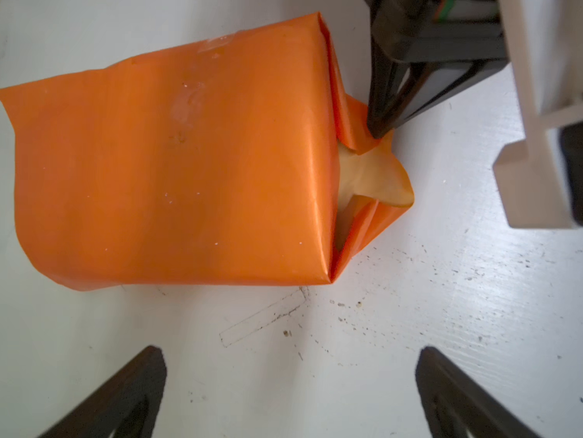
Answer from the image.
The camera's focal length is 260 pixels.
Would the hand remain short of the paper at <169, 162> following a 7 cm forward move along its axis?
A: No
B: Yes
B: Yes
left or right of the jaws: the paper at <169, 162>
A: left
B: right
A: left
As viewed from the wrist camera, by how much is the paper at <169, 162> above or below the gripper's line?
A: down 4.2 cm
B: up 4.2 cm
B: up 4.2 cm
